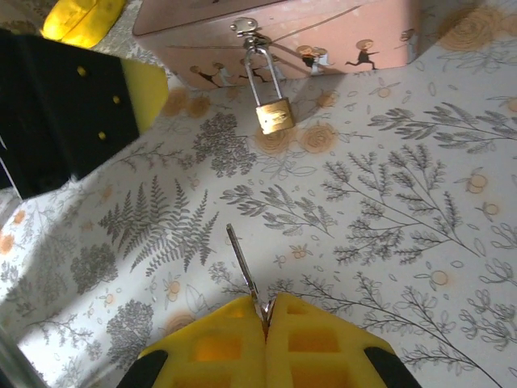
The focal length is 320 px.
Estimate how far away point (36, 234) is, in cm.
39.8
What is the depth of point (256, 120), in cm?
30.6
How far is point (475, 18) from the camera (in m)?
0.245
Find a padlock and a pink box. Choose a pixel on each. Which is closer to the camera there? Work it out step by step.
Padlock: pixel (275, 115), depth ≈ 27.3 cm
Pink box: pixel (320, 36), depth ≈ 24.1 cm
Comparison: 24.1 < 27.3
Closer: pink box
